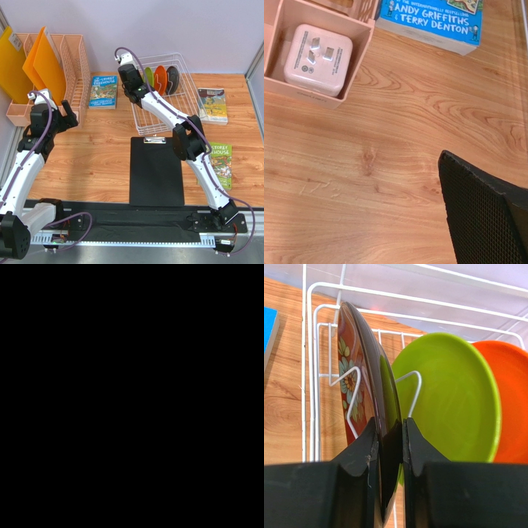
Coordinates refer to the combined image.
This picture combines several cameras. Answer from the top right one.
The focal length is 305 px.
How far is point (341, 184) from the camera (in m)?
0.33
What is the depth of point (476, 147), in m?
0.39
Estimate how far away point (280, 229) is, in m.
0.31
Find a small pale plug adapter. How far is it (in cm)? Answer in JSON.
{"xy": [318, 59], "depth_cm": 28.3}
